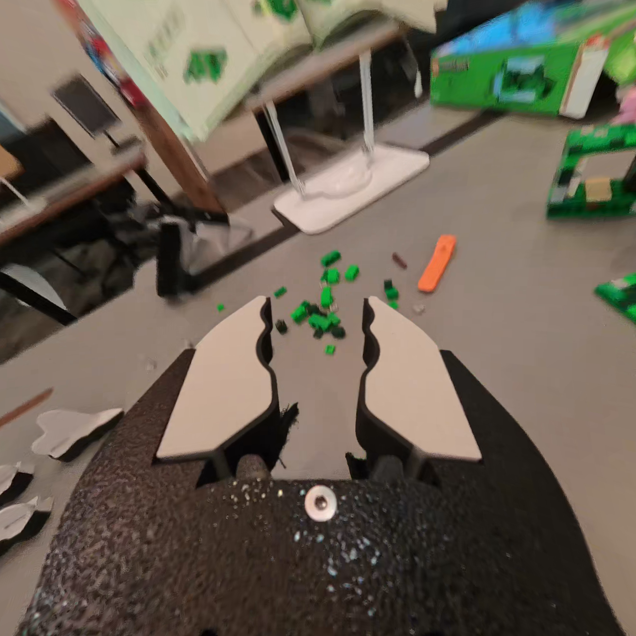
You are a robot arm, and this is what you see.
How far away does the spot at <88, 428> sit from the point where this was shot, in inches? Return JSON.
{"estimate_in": 11.8}
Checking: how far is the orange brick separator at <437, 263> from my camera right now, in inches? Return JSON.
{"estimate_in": 10.4}
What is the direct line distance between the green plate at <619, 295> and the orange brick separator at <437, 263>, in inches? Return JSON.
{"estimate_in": 5.0}
